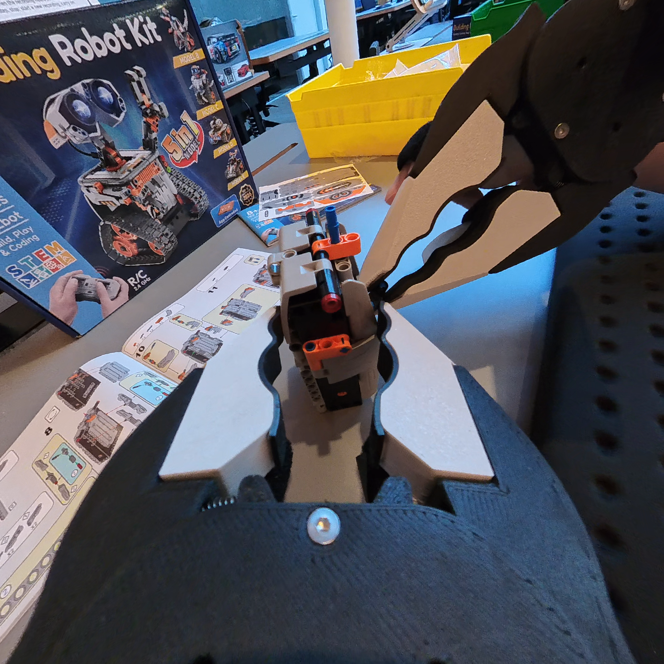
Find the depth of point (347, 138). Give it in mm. The camera is 480 millimeters from point (347, 138).
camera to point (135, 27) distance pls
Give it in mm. That's 267 millimeters.
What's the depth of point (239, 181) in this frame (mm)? Roughly 416 millimeters.
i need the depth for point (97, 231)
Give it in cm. It's about 29.3 centimeters away.
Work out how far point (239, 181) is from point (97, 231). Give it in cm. They're about 20.2 centimeters apart.
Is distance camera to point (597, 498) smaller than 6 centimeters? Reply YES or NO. NO
